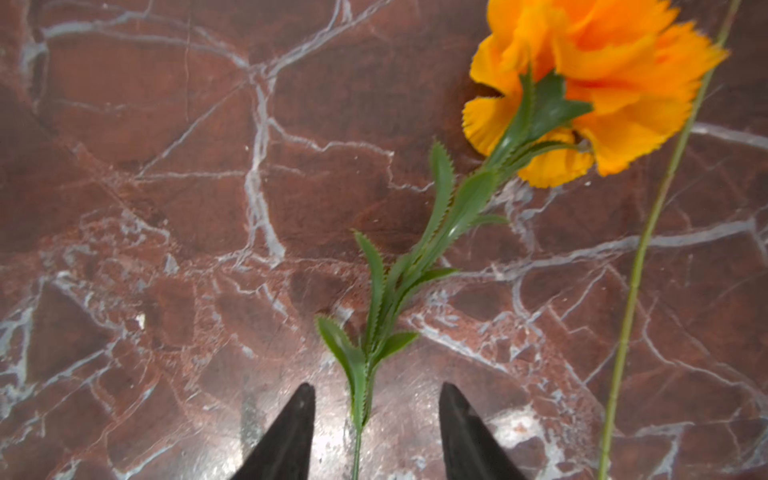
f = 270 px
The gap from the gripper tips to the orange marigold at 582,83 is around 118 mm.
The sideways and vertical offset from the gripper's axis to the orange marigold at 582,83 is 65 mm to the right and 91 mm up.
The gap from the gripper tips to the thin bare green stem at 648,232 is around 145 mm.
